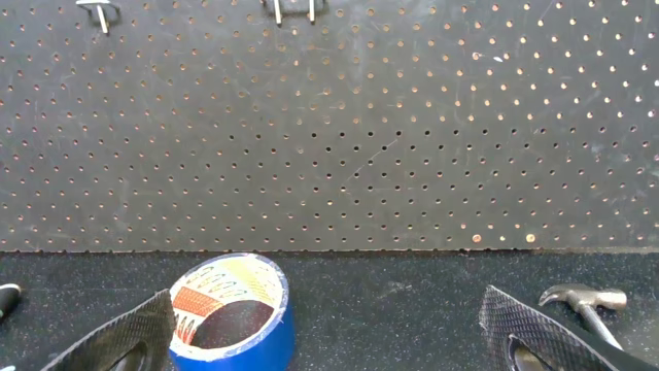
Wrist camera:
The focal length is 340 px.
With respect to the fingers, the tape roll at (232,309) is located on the left.
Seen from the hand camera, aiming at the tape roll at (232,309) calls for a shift down.
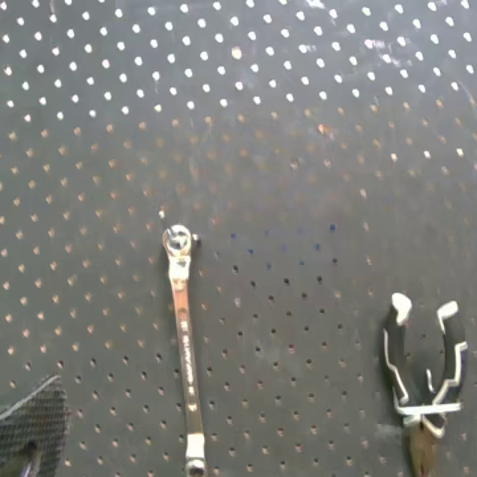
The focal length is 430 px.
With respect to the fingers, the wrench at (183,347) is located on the left.
